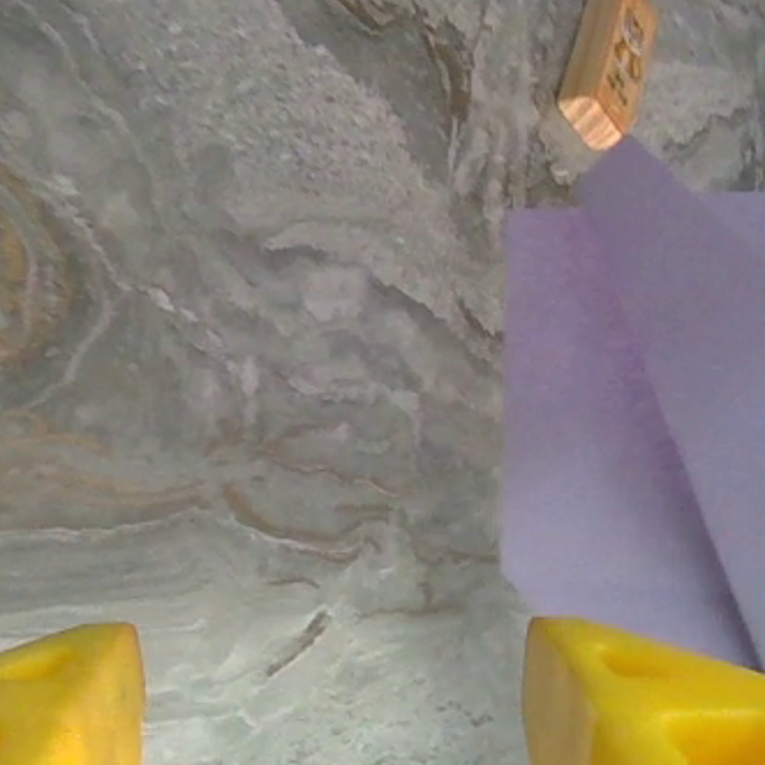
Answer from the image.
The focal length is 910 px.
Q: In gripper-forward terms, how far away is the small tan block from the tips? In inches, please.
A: Approx. 10.4 inches.
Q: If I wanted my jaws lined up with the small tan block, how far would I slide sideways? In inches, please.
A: 3.9 inches to the right.
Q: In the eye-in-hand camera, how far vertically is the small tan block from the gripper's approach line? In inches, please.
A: 0.7 inches up.
